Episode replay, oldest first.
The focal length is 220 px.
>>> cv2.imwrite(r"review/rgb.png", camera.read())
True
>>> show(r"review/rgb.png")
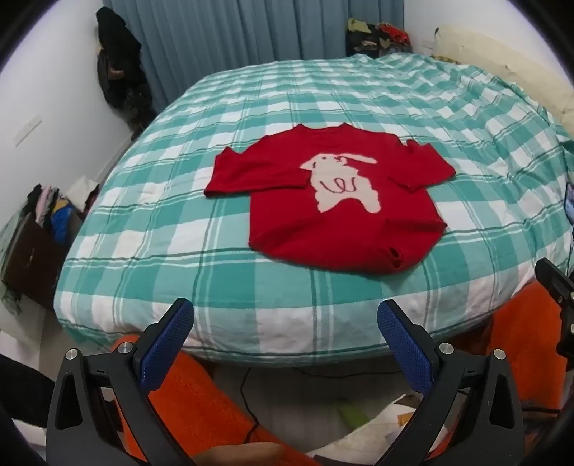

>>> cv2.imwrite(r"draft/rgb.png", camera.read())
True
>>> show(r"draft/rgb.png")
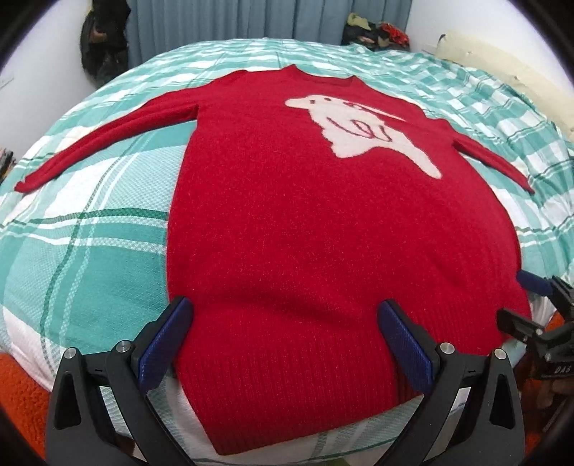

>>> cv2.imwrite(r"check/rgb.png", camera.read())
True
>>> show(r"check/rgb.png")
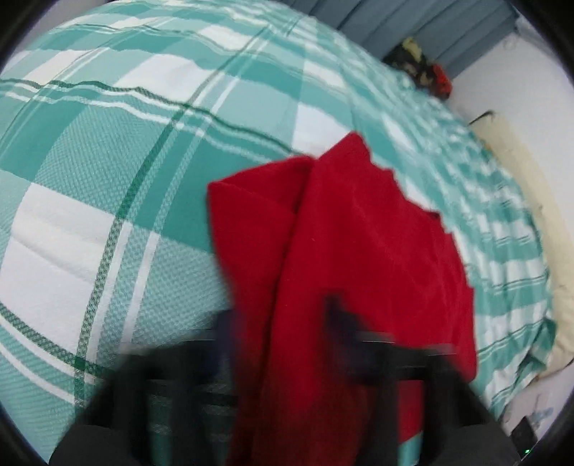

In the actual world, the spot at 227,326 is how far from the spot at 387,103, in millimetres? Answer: Around 570 mm, point to point.
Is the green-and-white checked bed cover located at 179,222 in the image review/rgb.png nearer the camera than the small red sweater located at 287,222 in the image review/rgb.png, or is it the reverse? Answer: Closer: the small red sweater
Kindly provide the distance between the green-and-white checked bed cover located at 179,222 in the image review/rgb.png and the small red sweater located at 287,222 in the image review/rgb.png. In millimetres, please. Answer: That's roughly 219 mm.
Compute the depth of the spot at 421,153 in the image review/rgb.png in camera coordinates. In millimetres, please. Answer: 446 mm or so.
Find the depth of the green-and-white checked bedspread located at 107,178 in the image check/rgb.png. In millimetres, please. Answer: I'd say 90 mm.
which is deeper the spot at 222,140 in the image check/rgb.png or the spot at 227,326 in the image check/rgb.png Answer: The spot at 222,140 in the image check/rgb.png is the farther one.
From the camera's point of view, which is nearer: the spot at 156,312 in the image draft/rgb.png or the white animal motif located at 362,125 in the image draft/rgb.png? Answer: That would be the spot at 156,312 in the image draft/rgb.png.
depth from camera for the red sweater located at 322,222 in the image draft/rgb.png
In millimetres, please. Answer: Approximately 121 mm.
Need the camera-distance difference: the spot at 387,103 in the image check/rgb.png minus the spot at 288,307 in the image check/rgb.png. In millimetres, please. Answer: About 331 mm further away.
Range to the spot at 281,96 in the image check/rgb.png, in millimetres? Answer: Looks like 190 mm.
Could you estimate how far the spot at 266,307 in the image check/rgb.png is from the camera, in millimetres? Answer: Somewhere near 96 mm.
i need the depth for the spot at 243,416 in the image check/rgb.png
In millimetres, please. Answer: Roughly 70 mm from the viewpoint.
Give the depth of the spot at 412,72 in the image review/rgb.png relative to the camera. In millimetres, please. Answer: 870 mm.
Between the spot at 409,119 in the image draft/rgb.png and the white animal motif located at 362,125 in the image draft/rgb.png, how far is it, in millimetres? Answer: Best guess: 153 mm.
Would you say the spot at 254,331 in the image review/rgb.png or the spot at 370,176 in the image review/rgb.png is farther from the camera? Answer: That would be the spot at 370,176 in the image review/rgb.png.
